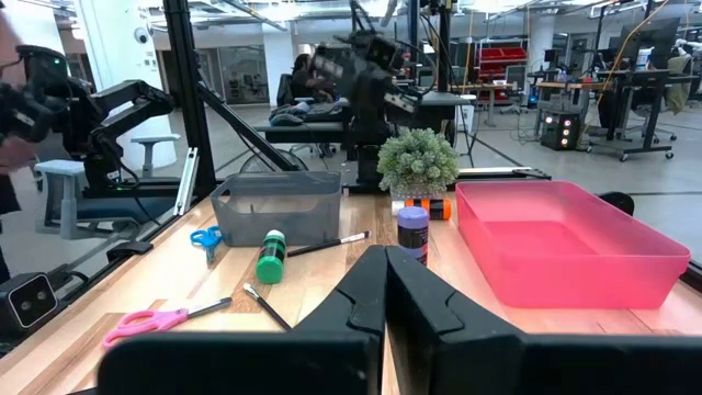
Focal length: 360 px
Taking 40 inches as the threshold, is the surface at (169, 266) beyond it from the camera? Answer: No.
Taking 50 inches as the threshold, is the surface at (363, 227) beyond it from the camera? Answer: No.
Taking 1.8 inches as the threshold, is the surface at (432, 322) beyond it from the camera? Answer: Yes.
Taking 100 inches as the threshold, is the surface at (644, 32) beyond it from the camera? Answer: Yes.
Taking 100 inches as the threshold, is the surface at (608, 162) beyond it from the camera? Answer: Yes.
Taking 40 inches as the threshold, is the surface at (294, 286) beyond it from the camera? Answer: No.
